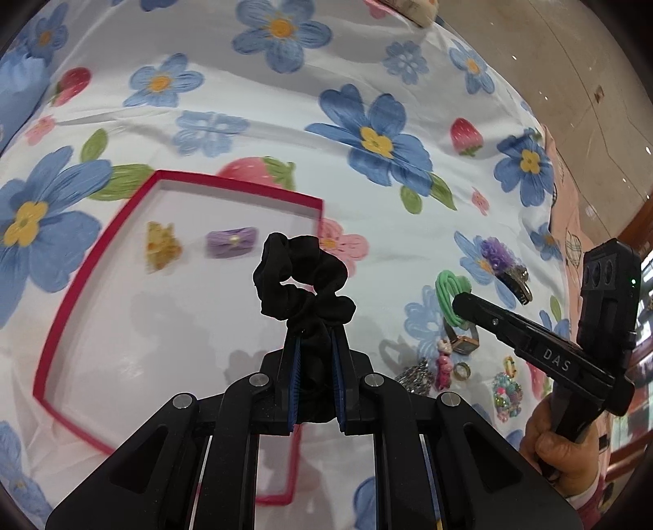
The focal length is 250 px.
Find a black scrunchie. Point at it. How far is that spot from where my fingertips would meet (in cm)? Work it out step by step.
Where the fingertips would meet: at (314, 334), depth ~ 13.1 cm
Black scrunchie: at (300, 258), depth ~ 11.5 cm
Ahead = object depth - fingertip depth = 11.5 - 13.1 = -1.6 cm
Right of the fingertips ~ -0.6 cm
Down from the fingertips ~ -3.9 cm
Straight-line distance = sqrt(ahead**2 + right**2 + down**2) = sqrt((-1.6)**2 + (-0.6)**2 + (-3.9)**2) = 4.3 cm
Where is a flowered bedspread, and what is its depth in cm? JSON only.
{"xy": [345, 104], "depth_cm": 42.2}
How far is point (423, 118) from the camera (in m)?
0.470
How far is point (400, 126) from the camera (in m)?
0.472
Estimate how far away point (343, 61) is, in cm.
36.3
